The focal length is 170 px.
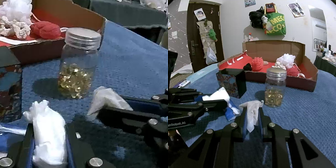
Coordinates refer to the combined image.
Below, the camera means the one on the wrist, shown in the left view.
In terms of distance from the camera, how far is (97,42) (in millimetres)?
188

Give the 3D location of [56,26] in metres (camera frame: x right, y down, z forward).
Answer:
(-0.051, -0.113, 0.323)

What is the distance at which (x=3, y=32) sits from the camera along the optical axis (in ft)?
0.993

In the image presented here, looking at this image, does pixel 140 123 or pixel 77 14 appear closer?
pixel 140 123

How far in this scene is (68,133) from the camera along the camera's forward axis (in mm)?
105

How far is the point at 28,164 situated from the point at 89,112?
0.082 m

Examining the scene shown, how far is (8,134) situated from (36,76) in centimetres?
11.8

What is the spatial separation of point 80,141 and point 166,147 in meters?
0.057

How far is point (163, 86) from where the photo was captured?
11.35 inches

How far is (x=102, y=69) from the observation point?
28.7cm

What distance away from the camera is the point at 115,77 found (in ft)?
0.897

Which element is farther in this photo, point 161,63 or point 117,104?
point 161,63

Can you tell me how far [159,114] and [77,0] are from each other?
3.044 feet

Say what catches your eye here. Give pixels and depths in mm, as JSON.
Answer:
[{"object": "open cardboard box", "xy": [70, 5], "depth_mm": 352}, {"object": "tissue", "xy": [104, 96], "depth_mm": 152}, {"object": "white cotton wad", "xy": [49, 138], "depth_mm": 96}]

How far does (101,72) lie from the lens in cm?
27.6

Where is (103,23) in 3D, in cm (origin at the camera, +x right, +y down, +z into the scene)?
(3.8, -10.7, 29.5)

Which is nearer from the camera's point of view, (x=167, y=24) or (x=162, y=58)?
(x=162, y=58)

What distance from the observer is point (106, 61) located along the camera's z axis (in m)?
0.313
